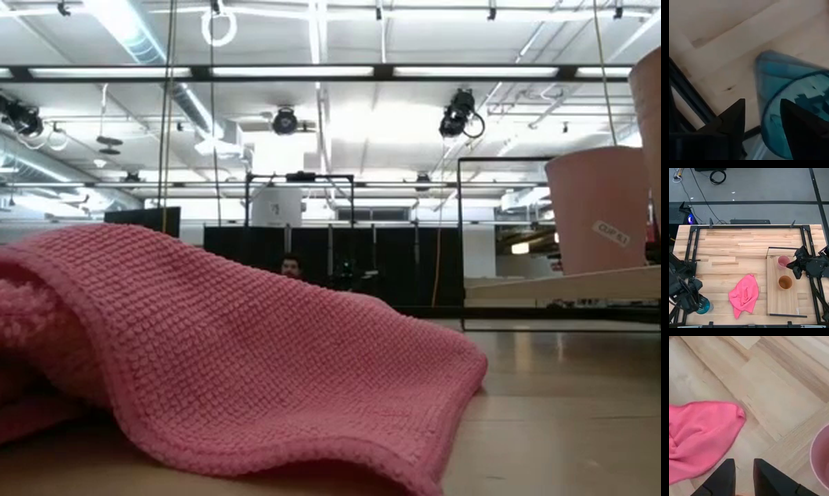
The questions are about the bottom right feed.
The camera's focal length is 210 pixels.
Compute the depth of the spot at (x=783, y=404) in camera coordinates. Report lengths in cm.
Around 41.8 centimeters
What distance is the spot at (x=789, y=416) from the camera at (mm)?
Around 405 millimeters
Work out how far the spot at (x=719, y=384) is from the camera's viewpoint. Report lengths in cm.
Around 48.9 centimeters
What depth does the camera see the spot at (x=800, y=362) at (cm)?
Around 44.4 centimeters
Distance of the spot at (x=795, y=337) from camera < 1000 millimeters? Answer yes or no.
Yes
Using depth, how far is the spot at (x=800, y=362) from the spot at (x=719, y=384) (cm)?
Around 17.9 centimeters
